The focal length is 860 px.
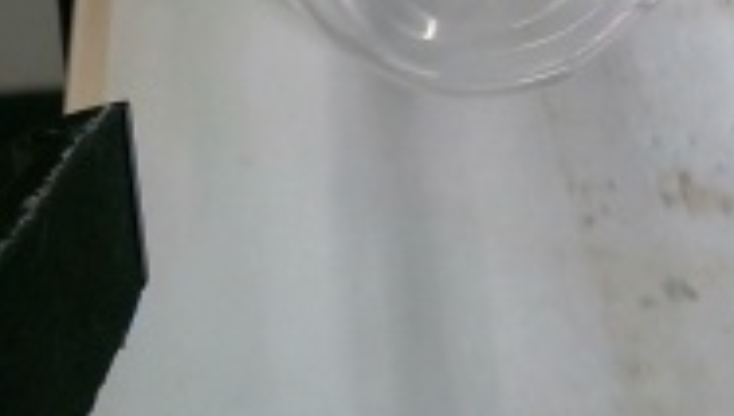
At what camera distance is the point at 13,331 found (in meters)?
0.071

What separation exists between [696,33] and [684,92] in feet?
0.082

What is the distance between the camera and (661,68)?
27.2 centimetres

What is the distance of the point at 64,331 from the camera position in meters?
0.080

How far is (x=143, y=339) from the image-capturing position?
0.237m

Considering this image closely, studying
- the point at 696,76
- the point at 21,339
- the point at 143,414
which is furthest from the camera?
the point at 696,76

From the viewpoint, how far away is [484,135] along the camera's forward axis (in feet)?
0.862

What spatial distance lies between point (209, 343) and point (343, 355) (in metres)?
0.036

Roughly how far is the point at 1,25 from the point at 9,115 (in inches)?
26.17

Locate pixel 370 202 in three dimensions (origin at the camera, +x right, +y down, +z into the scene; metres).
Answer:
(0.001, -0.002, 0.254)

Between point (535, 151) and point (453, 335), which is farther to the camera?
point (535, 151)

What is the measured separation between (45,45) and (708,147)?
3.168 ft

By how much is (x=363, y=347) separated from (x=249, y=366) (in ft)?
0.101

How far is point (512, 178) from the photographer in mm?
256

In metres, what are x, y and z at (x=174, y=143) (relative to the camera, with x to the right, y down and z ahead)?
(-0.060, -0.020, 0.265)

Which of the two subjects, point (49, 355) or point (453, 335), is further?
point (453, 335)

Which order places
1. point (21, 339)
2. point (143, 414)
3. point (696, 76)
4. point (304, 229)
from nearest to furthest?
point (21, 339) < point (143, 414) < point (304, 229) < point (696, 76)

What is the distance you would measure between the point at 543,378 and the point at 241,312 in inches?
3.27

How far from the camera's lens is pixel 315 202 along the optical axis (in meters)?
0.255

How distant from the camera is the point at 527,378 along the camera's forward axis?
0.229 m

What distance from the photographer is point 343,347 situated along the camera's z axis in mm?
235

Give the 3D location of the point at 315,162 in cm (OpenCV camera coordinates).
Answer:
(-1.6, -1.4, 26.1)
